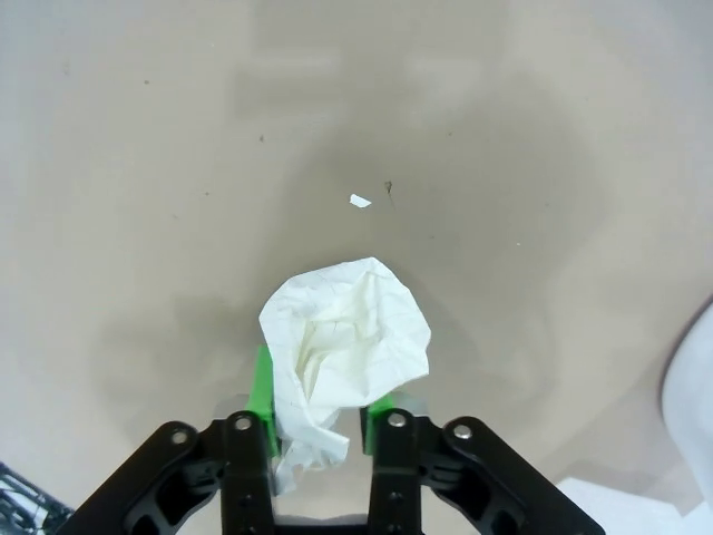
Quick one: depth of the tiny paper scrap near (361,200)? I need it in meters. Just the number.
0.129
When you look at this photo, can you tell me which of the two, the point at (477,461) or the tan table near (166,167), is positioned farther away from the camera that took it?
tan table near (166,167)
Which is nearer to us in this shot, the point at (13,256) or the point at (310,499)?
point at (13,256)
